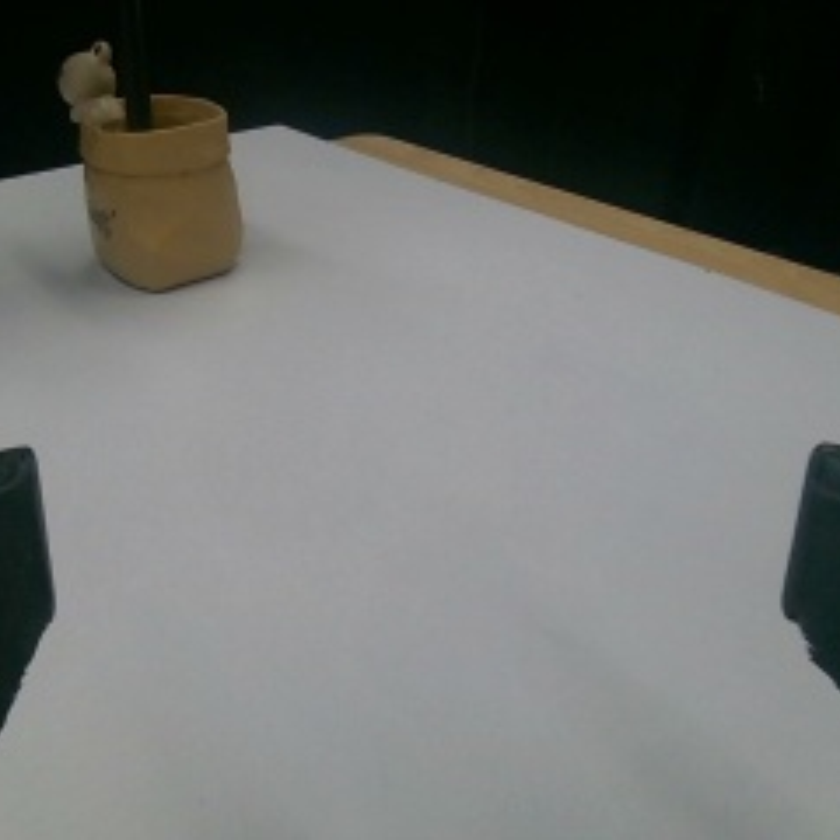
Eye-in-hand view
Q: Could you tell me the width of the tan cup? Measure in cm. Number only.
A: 6.9
